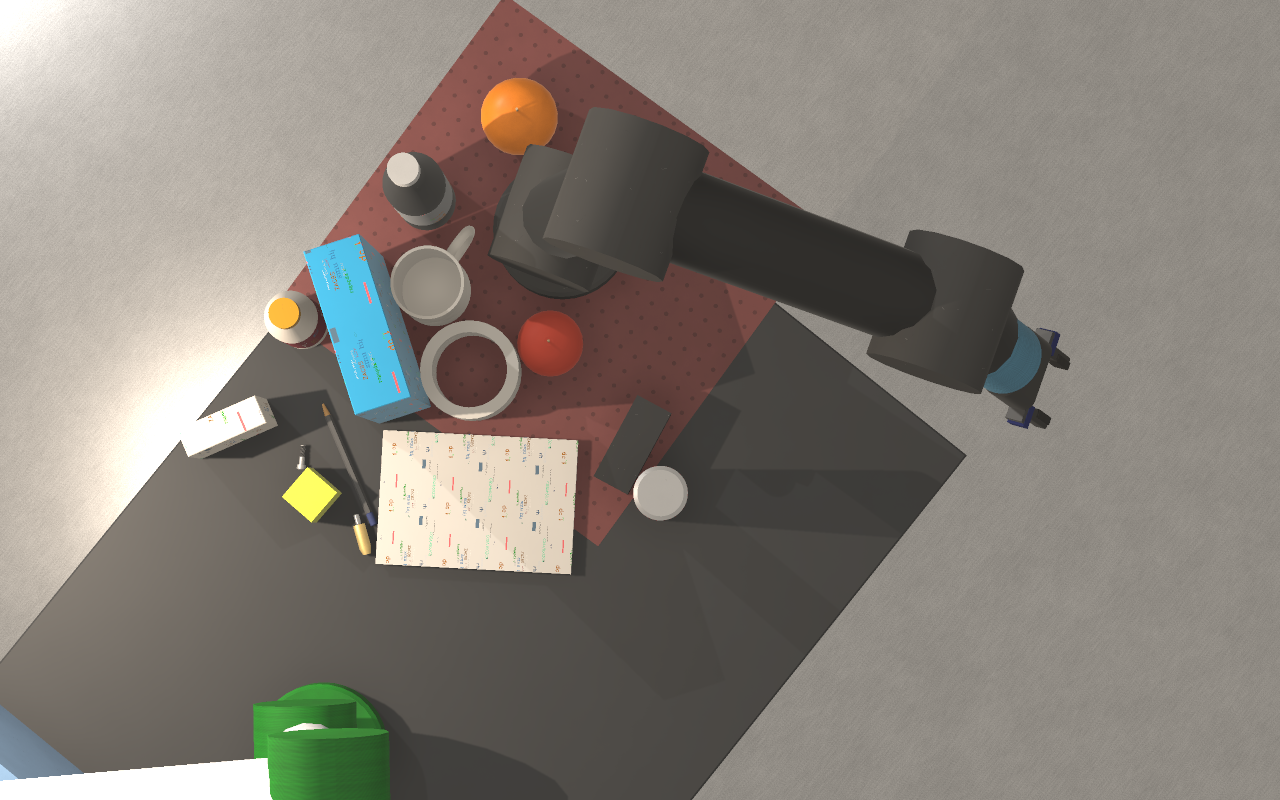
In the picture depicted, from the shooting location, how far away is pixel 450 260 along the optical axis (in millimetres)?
2449

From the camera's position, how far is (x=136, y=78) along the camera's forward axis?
341.4cm

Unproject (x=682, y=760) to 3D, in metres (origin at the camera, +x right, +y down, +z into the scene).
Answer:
(0.043, 0.367, 2.443)

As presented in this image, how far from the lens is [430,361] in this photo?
2.417 m

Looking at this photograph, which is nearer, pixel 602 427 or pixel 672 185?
pixel 672 185

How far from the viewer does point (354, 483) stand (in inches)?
96.57

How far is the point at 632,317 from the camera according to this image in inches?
97.07

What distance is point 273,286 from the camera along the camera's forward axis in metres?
3.398

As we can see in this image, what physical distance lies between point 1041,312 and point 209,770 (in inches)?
68.32

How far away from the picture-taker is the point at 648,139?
1.950 meters

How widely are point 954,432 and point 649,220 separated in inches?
59.15

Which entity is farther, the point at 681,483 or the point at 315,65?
the point at 315,65

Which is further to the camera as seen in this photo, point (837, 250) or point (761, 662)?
point (761, 662)

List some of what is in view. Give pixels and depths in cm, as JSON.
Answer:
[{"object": "mug", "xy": [433, 281], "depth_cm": 246.5}, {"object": "plug", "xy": [362, 536], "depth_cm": 244.5}]

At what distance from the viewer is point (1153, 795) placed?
3.351m

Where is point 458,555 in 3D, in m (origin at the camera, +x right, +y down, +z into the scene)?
(-0.185, 0.158, 2.444)

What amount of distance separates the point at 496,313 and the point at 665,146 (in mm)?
553

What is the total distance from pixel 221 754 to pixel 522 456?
43.2 centimetres
